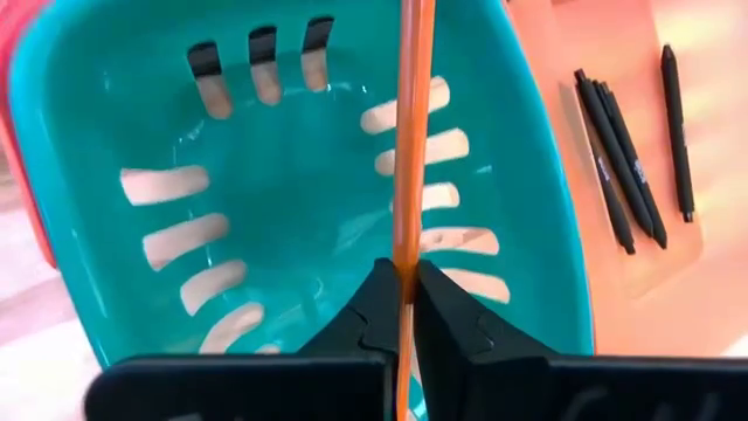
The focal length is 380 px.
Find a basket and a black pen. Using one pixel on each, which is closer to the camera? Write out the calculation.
Basket: pixel (203, 110), depth ≈ 19.3 cm
Black pen: pixel (671, 82), depth ≈ 30.3 cm
Depths: 19.3 < 30.3
Answer: basket
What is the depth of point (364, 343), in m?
0.062
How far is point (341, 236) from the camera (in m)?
0.225
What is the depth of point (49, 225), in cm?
9.8
